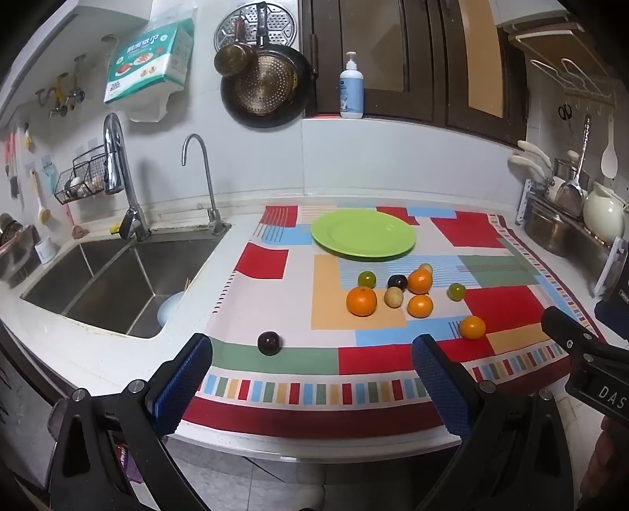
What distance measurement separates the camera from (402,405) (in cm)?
20.2

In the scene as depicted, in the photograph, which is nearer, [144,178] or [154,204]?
[144,178]

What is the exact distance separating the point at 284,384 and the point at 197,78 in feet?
2.289

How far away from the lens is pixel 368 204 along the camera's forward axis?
60.9 cm

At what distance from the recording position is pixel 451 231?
1.722 ft

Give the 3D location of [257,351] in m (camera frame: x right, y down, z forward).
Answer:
(-0.064, 0.100, 0.268)

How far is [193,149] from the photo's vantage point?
1.802ft

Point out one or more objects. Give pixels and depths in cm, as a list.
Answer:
- stray dark plum (269, 343): 25.6 cm

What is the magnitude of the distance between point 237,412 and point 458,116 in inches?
32.96

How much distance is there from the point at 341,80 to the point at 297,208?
0.358 meters

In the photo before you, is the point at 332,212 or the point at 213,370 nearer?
the point at 213,370

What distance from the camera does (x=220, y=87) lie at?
0.444 meters

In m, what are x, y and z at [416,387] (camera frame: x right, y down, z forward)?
(0.112, 0.129, 0.217)

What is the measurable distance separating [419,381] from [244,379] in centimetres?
19.1

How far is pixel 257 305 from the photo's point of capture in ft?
1.096

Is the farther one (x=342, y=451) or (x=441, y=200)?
(x=441, y=200)

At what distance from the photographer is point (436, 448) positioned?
0.527ft

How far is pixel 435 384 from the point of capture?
7.8 cm
